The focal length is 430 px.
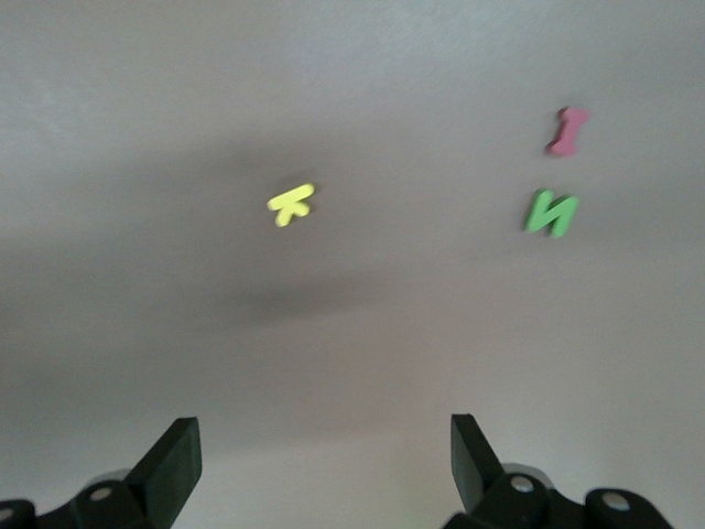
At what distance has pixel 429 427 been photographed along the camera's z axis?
403 millimetres

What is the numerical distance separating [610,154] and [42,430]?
54.2cm

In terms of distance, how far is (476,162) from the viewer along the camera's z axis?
0.307 meters

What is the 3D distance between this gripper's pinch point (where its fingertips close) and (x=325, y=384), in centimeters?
22.3

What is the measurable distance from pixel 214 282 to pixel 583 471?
0.405 m

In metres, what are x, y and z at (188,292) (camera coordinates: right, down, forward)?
(-0.134, 0.021, 0.344)

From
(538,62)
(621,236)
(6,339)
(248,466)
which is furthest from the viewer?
(248,466)

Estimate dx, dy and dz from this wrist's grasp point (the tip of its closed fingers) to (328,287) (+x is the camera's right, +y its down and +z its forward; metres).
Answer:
(-0.010, -0.043, 0.180)

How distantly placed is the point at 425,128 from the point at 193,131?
6.38 inches

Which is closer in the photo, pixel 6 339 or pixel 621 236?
pixel 621 236

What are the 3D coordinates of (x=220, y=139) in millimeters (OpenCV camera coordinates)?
(-94, -89, 298)

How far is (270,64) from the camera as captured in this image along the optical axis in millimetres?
280

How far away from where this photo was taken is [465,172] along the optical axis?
31.0cm

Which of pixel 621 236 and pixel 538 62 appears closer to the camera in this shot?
pixel 538 62

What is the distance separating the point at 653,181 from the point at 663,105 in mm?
54

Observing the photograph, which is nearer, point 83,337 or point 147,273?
point 147,273

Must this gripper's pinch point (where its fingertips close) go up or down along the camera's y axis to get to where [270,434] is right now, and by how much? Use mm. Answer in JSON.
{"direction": "down", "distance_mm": 100}

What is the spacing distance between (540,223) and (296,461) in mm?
314

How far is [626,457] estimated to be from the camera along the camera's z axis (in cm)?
42.2

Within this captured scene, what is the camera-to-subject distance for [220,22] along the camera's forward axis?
10.61 inches

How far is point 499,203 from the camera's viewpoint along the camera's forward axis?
0.319 meters

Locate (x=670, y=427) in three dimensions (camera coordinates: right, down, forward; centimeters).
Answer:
(30.4, 15.5, 40.7)

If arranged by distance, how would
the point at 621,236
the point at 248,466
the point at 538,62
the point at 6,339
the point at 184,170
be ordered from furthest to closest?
the point at 248,466 → the point at 6,339 → the point at 621,236 → the point at 184,170 → the point at 538,62

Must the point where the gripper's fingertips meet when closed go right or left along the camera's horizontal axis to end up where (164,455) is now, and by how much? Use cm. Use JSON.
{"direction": "left", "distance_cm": 4.4}

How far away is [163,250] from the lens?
32.9 centimetres

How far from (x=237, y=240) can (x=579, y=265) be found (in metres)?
0.272

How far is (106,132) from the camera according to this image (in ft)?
0.966
